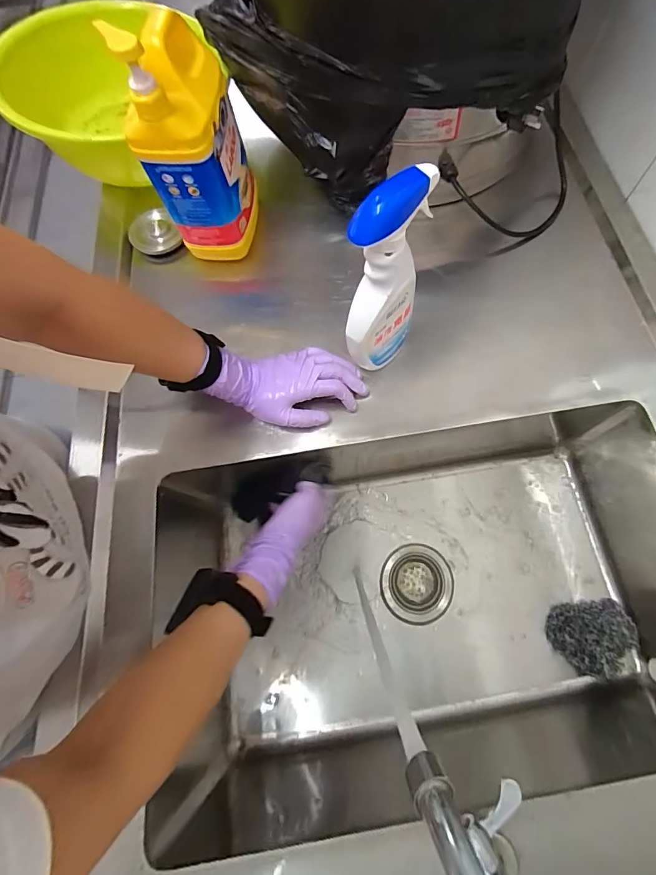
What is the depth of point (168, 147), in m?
0.489
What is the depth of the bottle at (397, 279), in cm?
44.5
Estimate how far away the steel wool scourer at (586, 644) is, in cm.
61.9
